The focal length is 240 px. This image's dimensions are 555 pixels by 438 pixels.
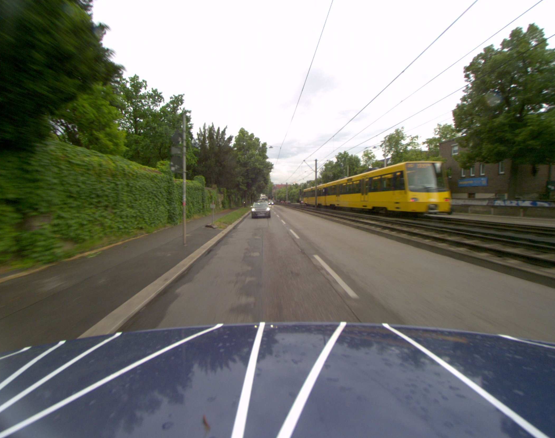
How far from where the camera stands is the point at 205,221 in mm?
16846

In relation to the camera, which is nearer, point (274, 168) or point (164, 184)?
point (164, 184)

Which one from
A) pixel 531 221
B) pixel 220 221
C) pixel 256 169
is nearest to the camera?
pixel 220 221

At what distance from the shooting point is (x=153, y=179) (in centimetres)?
1091

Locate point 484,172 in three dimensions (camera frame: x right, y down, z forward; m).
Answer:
(25.04, -5.79, 30.49)

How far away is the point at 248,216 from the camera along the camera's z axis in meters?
23.8

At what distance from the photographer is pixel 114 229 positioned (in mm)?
7995

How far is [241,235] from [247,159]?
28.5 m

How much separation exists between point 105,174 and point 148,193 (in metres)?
2.99

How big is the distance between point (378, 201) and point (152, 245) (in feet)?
50.8

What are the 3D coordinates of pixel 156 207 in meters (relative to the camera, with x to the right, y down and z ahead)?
(-5.93, -0.59, 11.29)

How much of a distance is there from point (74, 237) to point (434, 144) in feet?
184

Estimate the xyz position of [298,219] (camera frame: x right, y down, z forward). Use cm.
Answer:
(158, 1, 1911)

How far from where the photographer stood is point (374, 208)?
18872 millimetres

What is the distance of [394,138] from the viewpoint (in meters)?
44.6

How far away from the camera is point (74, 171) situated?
19.8ft

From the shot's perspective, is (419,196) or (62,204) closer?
(62,204)

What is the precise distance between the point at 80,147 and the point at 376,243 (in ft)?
55.4

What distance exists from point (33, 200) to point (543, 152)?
30396mm

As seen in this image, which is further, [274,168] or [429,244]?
[274,168]

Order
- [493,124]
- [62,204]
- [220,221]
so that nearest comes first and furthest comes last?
[62,204] → [220,221] → [493,124]

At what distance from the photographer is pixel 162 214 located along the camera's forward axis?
12.0m

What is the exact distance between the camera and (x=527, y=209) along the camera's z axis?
18.4 meters
